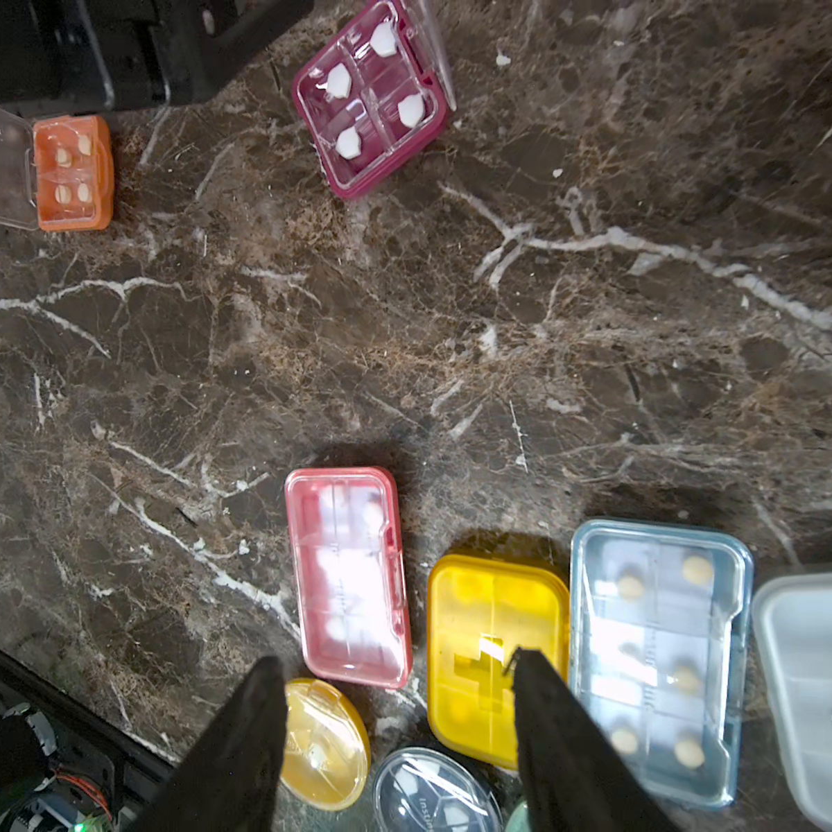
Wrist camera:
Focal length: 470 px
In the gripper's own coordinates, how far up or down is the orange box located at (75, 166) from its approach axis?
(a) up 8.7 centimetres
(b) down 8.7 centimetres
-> a
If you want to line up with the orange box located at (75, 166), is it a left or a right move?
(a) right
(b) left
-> b
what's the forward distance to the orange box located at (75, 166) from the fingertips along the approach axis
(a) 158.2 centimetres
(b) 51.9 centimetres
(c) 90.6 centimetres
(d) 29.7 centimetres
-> d
